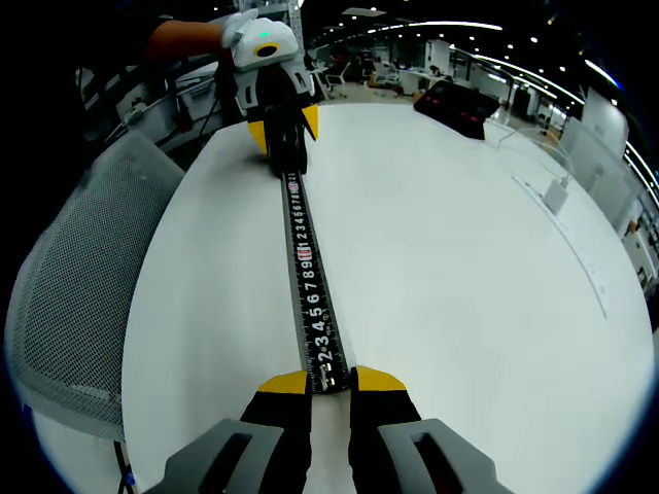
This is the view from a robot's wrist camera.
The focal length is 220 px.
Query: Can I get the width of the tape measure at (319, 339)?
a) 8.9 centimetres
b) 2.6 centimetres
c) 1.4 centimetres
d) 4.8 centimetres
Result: b
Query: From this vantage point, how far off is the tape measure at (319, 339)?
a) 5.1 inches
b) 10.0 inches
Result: a
